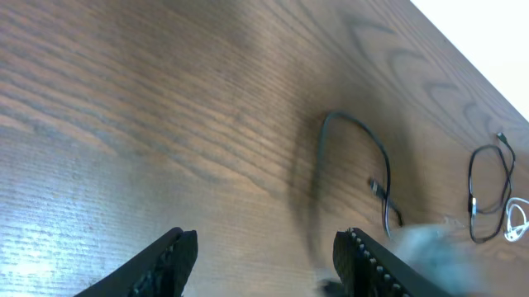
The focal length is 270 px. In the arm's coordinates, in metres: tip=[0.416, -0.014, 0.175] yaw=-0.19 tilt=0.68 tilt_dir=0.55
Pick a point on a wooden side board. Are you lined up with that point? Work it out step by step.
Wooden side board: at (169, 95)
Where the gripper would land, going straight down: (165, 179)
Gap right in the image ≈ 0.003 m
Gap up in the image ≈ 0.079 m
Image right, in the arm's axes = (cos(yaw), sin(yaw)) = (cos(-0.19), sin(-0.19)) = (0.982, -0.189)
Image up, in the arm's axes = (-sin(yaw), cos(yaw)) = (0.189, 0.982)
Move = gap right × image right + gap up × image up = 0.003 × (0.982, -0.189) + 0.079 × (0.189, 0.982) = (0.018, 0.077) m
Goal = tip + move = (0.416, -0.014) + (0.018, 0.077) = (0.434, 0.063) m
Length of the move = √(0.018² + 0.077²) = 0.079 m
Lined up (within 0.02 m)? 0.079 ≥ 0.02, so no
